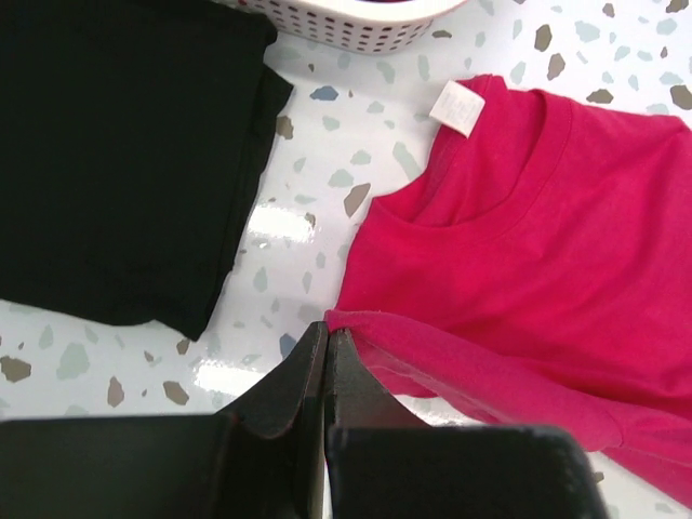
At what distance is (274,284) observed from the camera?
299 mm

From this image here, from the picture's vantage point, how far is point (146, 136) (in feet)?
0.906

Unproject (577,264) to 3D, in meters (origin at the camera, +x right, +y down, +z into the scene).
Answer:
(0.157, 0.001, 0.293)

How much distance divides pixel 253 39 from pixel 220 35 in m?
0.022

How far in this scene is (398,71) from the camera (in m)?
0.305

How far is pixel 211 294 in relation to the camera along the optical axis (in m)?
0.280

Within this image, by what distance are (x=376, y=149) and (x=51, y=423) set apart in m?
0.289

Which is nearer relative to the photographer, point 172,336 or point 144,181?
point 144,181

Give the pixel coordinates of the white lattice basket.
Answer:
(346,24)

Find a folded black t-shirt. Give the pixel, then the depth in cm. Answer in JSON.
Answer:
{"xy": [118, 152], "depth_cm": 27.6}

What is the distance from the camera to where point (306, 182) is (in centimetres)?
30.1

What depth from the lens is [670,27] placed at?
0.310 meters

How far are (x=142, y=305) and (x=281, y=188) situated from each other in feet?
0.401

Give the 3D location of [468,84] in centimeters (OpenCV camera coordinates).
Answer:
(7.9, -12.1, 28.6)

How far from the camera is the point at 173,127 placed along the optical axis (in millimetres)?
276

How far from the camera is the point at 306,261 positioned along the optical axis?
300 mm

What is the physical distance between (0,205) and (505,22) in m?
0.371

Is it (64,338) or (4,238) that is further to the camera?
(64,338)
